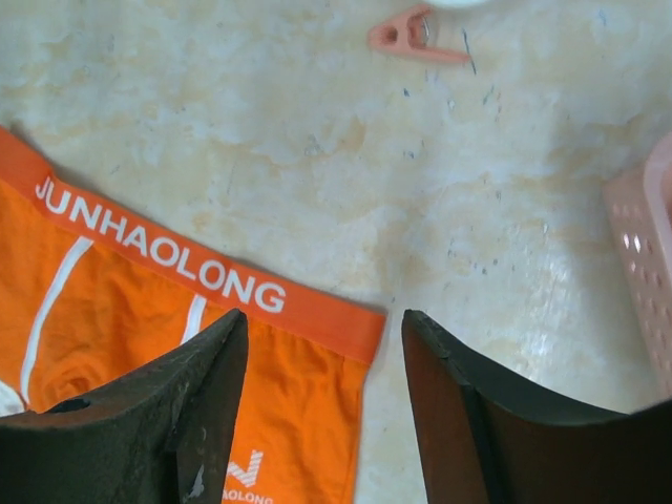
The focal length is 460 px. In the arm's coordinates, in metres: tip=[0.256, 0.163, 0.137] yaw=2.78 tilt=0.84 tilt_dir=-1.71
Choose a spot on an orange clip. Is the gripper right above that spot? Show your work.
Orange clip: pixel (399, 36)
Where the gripper would land: (380, 277)
Error right in the picture ≈ 0.013 m
Error up in the picture ≈ 0.130 m
Picture right, in the arm's axes = (cos(yaw), sin(yaw)) = (cos(2.78), sin(2.78)) = (-0.935, 0.354)
Picture up, in the arm's axes = (-sin(yaw), cos(yaw)) = (-0.354, -0.935)
Move = error right × picture right + error up × picture up = 0.013 × (-0.935, 0.354) + 0.130 × (-0.354, -0.935) = (-0.058, -0.117) m
Target = tip + move = (0.256, 0.163) + (-0.058, -0.117) = (0.198, 0.046) m
Distance to move = √((-0.058)² + (-0.117)²) = 0.131 m
Lined up (within 0.02 m)? 0.131 ≥ 0.02, so no
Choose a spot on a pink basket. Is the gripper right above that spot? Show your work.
Pink basket: pixel (652, 228)
Where the gripper would land: (380, 277)
Error right in the picture ≈ 0.111 m
Error up in the picture ≈ 0.030 m
Picture right, in the arm's axes = (cos(yaw), sin(yaw)) = (cos(2.78), sin(2.78)) = (-0.935, 0.354)
Picture up, in the arm's axes = (-sin(yaw), cos(yaw)) = (-0.354, -0.935)
Move = error right × picture right + error up × picture up = 0.111 × (-0.935, 0.354) + 0.030 × (-0.354, -0.935) = (-0.114, 0.011) m
Target = tip + move = (0.256, 0.163) + (-0.114, 0.011) = (0.142, 0.174) m
Distance to move = √((-0.114)² + 0.011²) = 0.115 m
Lined up (within 0.02 m)? 0.115 ≥ 0.02, so no
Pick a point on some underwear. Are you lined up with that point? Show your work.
Underwear: pixel (59, 291)
Where the gripper would land: (380, 277)
Error right in the picture ≈ -0.220 m
Error up in the picture ≈ -0.014 m
Picture right, in the arm's axes = (cos(yaw), sin(yaw)) = (cos(2.78), sin(2.78)) = (-0.935, 0.354)
Picture up, in the arm's axes = (-sin(yaw), cos(yaw)) = (-0.354, -0.935)
Move = error right × picture right + error up × picture up = -0.220 × (-0.935, 0.354) + (-0.014) × (-0.354, -0.935) = (0.211, -0.065) m
Target = tip + move = (0.256, 0.163) + (0.211, -0.065) = (0.467, 0.098) m
Distance to move = √(0.211² + (-0.065)²) = 0.221 m
Lined up (within 0.02 m)? 0.221 ≥ 0.02, so no
